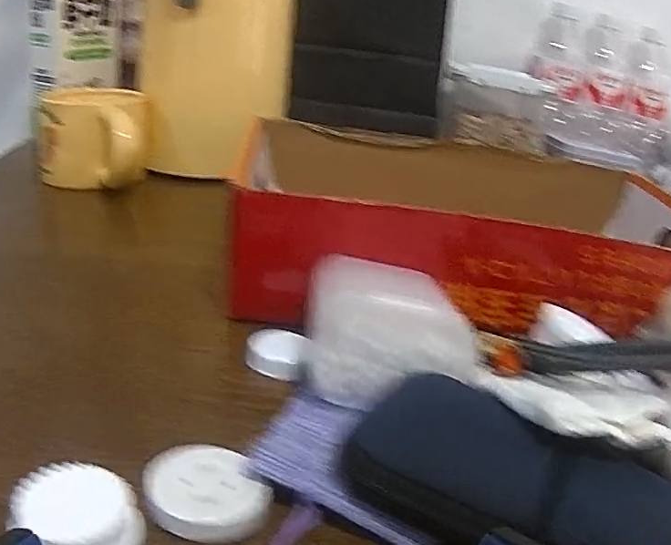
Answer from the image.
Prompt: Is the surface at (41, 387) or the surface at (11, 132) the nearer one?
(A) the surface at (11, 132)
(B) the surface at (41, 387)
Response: (B)

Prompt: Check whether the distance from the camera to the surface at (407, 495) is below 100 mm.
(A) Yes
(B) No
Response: (B)

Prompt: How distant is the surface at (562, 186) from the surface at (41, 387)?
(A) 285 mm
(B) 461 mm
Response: (B)

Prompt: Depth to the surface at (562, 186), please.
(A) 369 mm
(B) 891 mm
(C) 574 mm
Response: (C)

